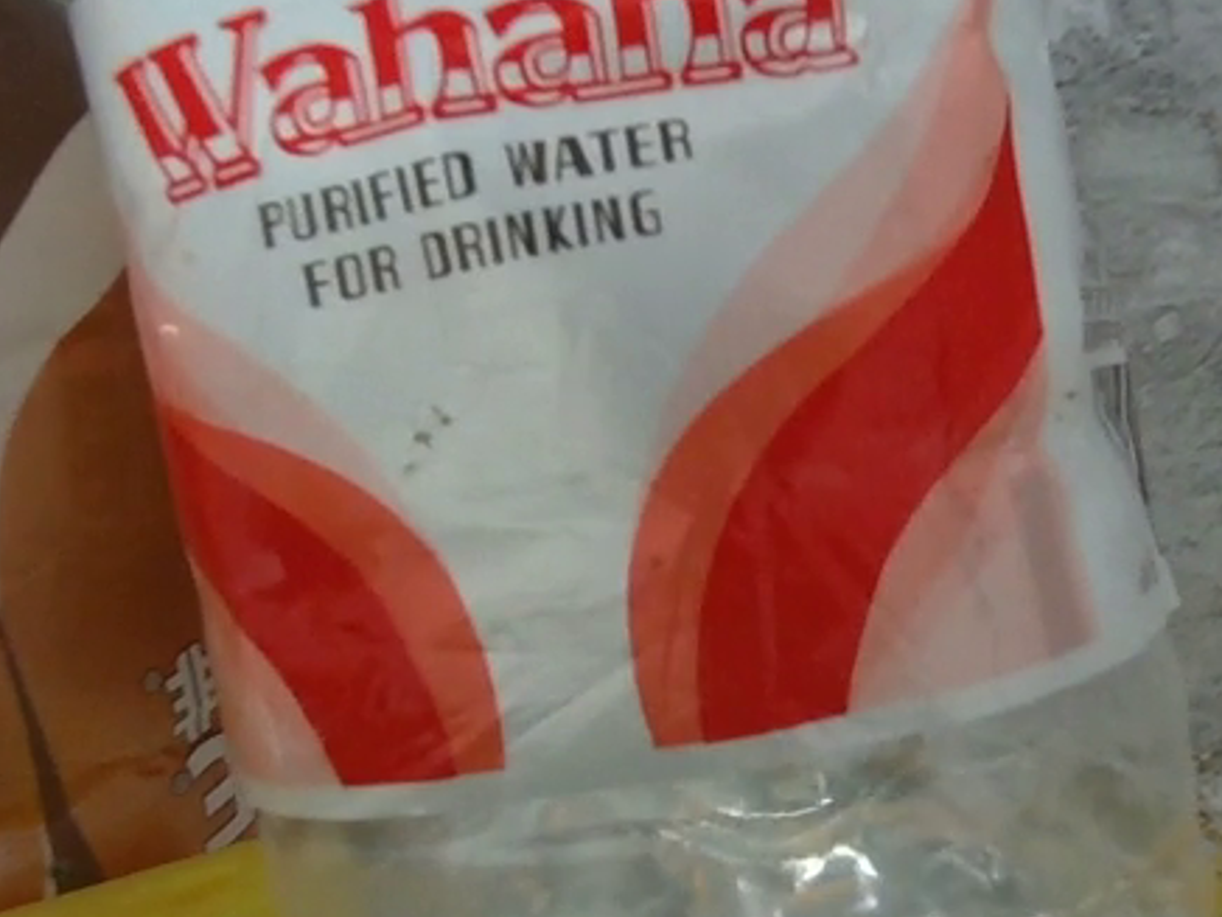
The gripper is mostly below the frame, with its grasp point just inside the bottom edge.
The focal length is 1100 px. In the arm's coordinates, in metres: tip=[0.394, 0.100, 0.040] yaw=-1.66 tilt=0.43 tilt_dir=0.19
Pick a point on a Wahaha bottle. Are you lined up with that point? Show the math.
Wahaha bottle: pixel (682, 579)
Spot straight below the gripper: (789, 875)
Gap right in the picture: about -0.003 m
Gap up in the picture: about 0.029 m
Picture right, in the arm's axes = (cos(yaw), sin(yaw)) = (cos(-1.66), sin(-1.66)) = (-0.089, -0.996)
Picture up, in the arm's axes = (-sin(yaw), cos(yaw)) = (0.996, -0.089)
Move = gap right * picture right + gap up * picture up = -0.003 * (-0.089, -0.996) + 0.029 * (0.996, -0.089) = (0.029, 0.000) m
Target = tip + move = (0.394, 0.100) + (0.029, 0.000) = (0.423, 0.100) m
Length of the move = sqrt(0.029^2 + 0.000^2) = 0.029 m
Lined up (within 0.02 m)? 0.029 >= 0.02, so no
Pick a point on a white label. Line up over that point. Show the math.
White label: pixel (595, 180)
Spot straight below the gripper: (789, 875)
Gap right in the picture: about -0.006 m
Gap up in the picture: about 0.052 m
Picture right, in the arm's axes = (cos(yaw), sin(yaw)) = (cos(-1.66), sin(-1.66)) = (-0.089, -0.996)
Picture up, in the arm's axes = (-sin(yaw), cos(yaw)) = (0.996, -0.089)
Move = gap right * picture right + gap up * picture up = -0.006 * (-0.089, -0.996) + 0.052 * (0.996, -0.089) = (0.052, 0.001) m
Target = tip + move = (0.394, 0.100) + (0.052, 0.001) = (0.446, 0.101) m
Length of the move = sqrt(0.052^2 + 0.001^2) = 0.052 m
Lined up before moving (within 0.02 m)? 0.052 >= 0.02, so no
